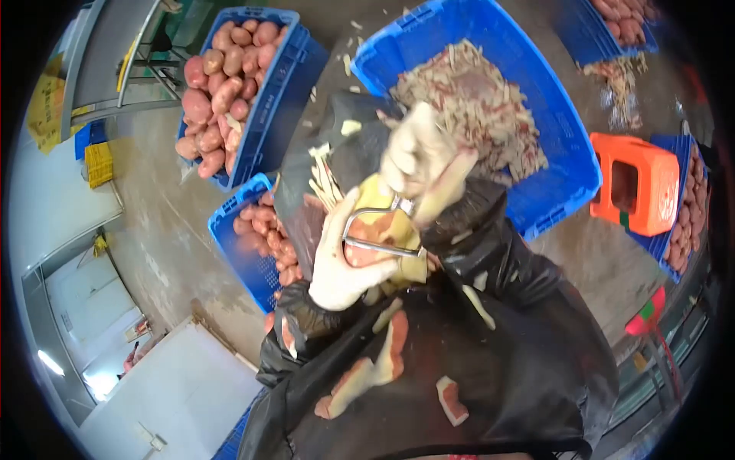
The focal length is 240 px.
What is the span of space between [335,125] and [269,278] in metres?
0.747

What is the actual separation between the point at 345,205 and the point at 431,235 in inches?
4.57

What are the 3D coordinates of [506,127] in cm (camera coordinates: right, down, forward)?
(41.8, -29.8, 57.9)

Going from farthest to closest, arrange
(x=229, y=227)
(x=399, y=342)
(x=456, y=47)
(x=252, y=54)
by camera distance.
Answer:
(x=229, y=227)
(x=456, y=47)
(x=252, y=54)
(x=399, y=342)

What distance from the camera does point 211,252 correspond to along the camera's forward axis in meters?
1.174

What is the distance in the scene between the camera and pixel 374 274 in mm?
258

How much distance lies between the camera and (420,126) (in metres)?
0.183

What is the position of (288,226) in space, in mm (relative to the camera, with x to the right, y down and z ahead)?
(-154, 2, 431)

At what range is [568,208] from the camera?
15.86 inches

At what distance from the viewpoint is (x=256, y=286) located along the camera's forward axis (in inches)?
33.45

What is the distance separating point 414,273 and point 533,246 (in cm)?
69.3

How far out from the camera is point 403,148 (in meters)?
0.200

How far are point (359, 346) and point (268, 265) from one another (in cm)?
77.4

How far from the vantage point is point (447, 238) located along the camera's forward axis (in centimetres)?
23.2

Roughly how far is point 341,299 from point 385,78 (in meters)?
0.610

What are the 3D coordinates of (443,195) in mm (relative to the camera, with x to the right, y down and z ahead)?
(62, -25, 189)

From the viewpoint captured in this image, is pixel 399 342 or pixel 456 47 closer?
pixel 399 342

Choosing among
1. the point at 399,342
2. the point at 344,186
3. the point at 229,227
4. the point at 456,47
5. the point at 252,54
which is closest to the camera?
the point at 399,342

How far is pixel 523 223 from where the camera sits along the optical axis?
47.3 cm

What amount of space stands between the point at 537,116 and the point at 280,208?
0.732 m

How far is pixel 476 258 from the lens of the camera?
0.799ft

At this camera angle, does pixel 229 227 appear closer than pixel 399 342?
No

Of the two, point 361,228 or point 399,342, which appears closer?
point 399,342
